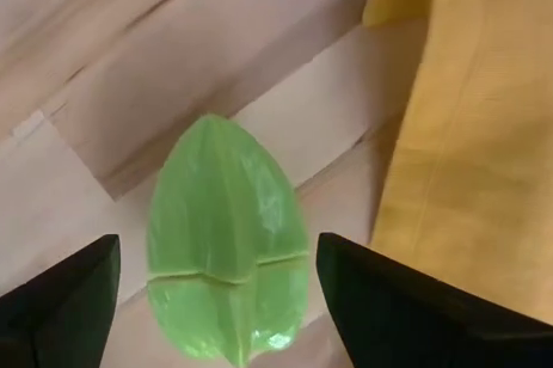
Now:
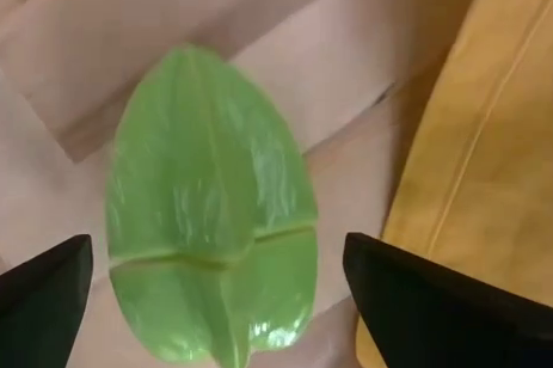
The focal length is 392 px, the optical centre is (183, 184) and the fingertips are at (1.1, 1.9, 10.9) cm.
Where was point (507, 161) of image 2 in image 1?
[460, 192]
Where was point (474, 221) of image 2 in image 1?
[440, 239]
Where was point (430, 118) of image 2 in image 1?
[398, 159]
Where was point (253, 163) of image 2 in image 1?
[259, 206]
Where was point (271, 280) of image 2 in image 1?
[270, 292]
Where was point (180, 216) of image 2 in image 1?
[203, 245]
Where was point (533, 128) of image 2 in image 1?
[477, 166]
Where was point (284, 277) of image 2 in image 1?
[281, 294]
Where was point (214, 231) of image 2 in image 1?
[228, 257]
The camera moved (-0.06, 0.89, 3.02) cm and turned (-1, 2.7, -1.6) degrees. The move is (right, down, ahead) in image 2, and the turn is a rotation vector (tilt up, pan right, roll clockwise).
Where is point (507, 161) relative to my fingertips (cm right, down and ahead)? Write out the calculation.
In image 1: (460, 192)
Lens distortion: small
With the camera's turn undone = (460, 192) rotated by (1, -2.7, 1.6) degrees = (433, 192)
Shift in x = 433 - 507 = -74 px
Pixels from centre = 433 - 183 = 250 px
Depth = (focal length * move right - pixels from centre * move ahead) / shift = (392 * (-0.06) - 250 * 3.02) / (-74) = (-23.52 - 755) / (-74) = -778.52 / (-74) = 10.5 cm
Right of the camera = (x - centre x) * depth / focal length = (507 - 183) * 10.5 / 392 = 8.7 cm
Down from the camera = (y - centre y) * depth / focal length = (161 - 184) * 10.5 / 392 = -0.6 cm
Offset = (right, down, depth) - fingertips = (8.7, -0.6, 10.5) - (1.1, 1.9, 10.9) = (7.6, -2.5, -0.4) cm
Is that point where the fingertips would close? no
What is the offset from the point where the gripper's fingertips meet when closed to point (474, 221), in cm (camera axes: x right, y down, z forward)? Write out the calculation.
In image 1: (440, 239)
Lens distortion: small
With the camera's turn undone = (440, 239) rotated by (1, -2.7, 1.6) degrees = (412, 237)
Shift in x = 412 - 474 = -62 px
Pixels from centre = 412 - 183 = 229 px
Depth = (focal length * move right - pixels from centre * move ahead) / shift = (392 * (-0.06) - 229 * 3.02) / (-62) = (-23.52 - 691.58) / (-62) = -715.1 / (-62) = 11.5 cm
Right of the camera = (x - centre x) * depth / focal length = (474 - 183) * 11.5 / 392 = 8.5 cm
Down from the camera = (y - centre y) * depth / focal length = (221 - 184) * 11.5 / 392 = 1.1 cm
Offset = (right, down, depth) - fingertips = (8.5, 1.1, 11.5) - (1.1, 1.9, 10.9) = (7.4, -0.8, 0.6) cm
Is that point where the fingertips would close? no
